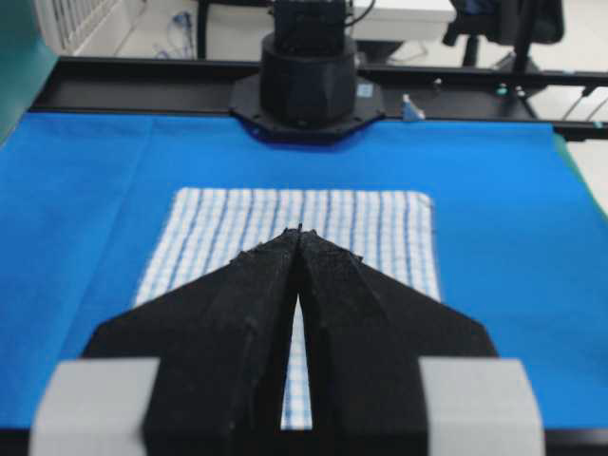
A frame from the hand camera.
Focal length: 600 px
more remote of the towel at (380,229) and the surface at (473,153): The surface at (473,153).
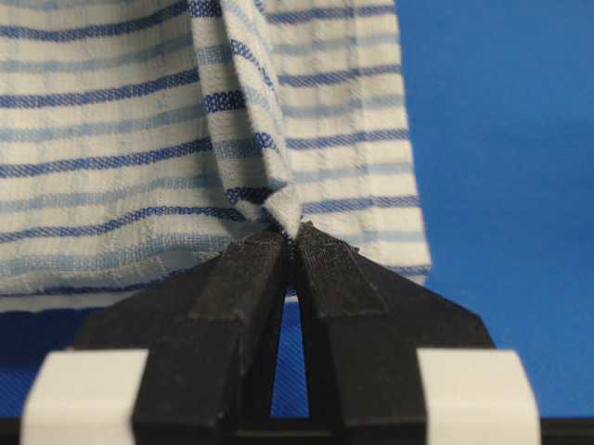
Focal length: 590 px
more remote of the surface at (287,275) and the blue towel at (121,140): The blue towel at (121,140).
